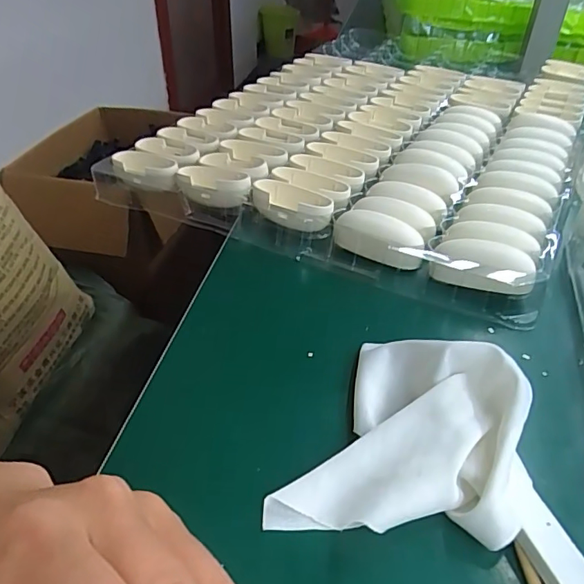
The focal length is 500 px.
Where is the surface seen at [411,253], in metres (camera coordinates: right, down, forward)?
(0.083, -0.026, 0.343)

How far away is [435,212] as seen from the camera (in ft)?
1.28

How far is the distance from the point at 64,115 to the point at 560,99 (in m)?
1.45

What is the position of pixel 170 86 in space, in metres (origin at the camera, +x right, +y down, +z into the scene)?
(-0.489, -0.826, 2.029)

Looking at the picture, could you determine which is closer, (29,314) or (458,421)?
(458,421)

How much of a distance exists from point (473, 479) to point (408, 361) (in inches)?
2.82

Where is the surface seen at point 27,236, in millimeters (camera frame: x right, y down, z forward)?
(-469, -98, 892)

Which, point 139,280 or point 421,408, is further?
point 139,280

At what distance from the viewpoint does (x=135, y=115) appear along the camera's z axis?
58.60 inches

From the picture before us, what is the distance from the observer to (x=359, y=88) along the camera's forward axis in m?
0.61

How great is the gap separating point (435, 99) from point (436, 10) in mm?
317

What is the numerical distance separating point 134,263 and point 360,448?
1053 mm

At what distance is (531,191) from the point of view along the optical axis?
408 millimetres

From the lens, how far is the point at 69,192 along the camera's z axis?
3.690 ft

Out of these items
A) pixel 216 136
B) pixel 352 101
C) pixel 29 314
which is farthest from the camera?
pixel 29 314

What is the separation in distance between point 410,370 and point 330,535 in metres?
0.09

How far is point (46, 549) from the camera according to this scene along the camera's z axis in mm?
110

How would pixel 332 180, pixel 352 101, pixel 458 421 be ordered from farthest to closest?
pixel 352 101, pixel 332 180, pixel 458 421

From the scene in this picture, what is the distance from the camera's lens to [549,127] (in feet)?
1.71

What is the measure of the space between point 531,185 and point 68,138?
159.9cm

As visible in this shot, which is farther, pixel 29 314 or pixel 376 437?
pixel 29 314

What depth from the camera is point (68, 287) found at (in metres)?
1.00

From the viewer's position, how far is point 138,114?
1.49m
